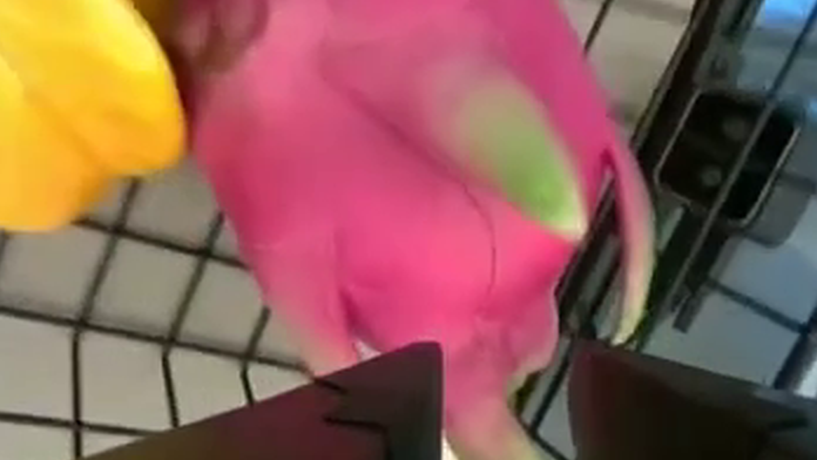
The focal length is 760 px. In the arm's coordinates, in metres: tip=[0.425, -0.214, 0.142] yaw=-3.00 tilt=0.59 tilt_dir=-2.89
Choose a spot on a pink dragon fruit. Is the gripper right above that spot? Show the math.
Pink dragon fruit: pixel (409, 146)
Spot straight below the gripper: (318, 261)
Gap right in the image ≈ 0.012 m
Gap up in the image ≈ 0.025 m
Image right, in the arm's axes = (cos(yaw), sin(yaw)) = (cos(-3.00), sin(-3.00)) = (-0.990, -0.141)
Image up, in the arm's axes = (-sin(yaw), cos(yaw)) = (0.141, -0.990)
Move = gap right × image right + gap up × image up = 0.012 × (-0.990, -0.141) + 0.025 × (0.141, -0.990) = (-0.008, -0.026) m
Goal = tip + move = (0.425, -0.214) + (-0.008, -0.026) = (0.417, -0.240) m
Distance to move = √((-0.008)² + (-0.026)²) = 0.027 m
Lined up (within 0.02 m)? 0.027 ≥ 0.02, so no
